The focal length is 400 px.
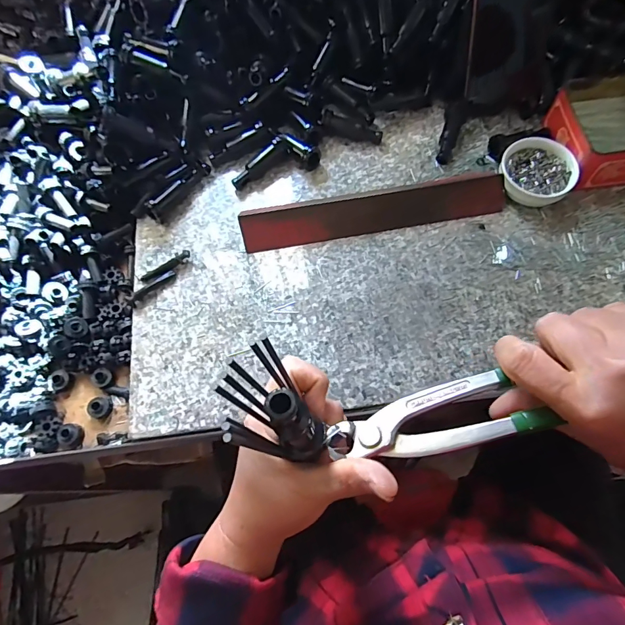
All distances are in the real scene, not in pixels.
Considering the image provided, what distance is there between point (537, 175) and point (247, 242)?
299 millimetres

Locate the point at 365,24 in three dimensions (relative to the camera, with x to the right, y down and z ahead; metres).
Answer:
(0.061, -0.312, 0.460)

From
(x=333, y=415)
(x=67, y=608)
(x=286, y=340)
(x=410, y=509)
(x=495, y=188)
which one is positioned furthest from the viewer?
(x=67, y=608)

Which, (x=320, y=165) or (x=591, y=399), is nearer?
(x=591, y=399)

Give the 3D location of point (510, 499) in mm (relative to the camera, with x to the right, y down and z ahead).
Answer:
(223, 210, 421)

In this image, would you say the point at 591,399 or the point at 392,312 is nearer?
the point at 591,399

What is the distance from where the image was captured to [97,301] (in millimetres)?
416

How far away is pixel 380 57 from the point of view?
0.45m

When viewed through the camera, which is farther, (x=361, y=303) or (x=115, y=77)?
(x=115, y=77)

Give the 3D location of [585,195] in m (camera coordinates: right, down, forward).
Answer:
(0.287, -0.121, 0.409)

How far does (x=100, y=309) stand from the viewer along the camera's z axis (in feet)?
1.36

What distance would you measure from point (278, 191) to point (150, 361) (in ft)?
0.71

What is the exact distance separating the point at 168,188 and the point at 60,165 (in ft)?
0.34

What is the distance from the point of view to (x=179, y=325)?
1.258 feet

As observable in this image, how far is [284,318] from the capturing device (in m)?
0.38

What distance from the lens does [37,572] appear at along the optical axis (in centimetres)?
104.0

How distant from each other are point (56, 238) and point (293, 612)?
1.400 feet

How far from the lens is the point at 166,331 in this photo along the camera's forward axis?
0.38 meters

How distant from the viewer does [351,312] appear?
14.72 inches

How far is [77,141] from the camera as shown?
42.6 centimetres

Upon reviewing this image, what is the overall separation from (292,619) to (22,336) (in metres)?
0.37

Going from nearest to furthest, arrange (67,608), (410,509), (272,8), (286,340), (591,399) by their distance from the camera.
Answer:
(591,399) → (286,340) → (272,8) → (410,509) → (67,608)

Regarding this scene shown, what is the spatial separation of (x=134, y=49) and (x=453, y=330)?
414 millimetres
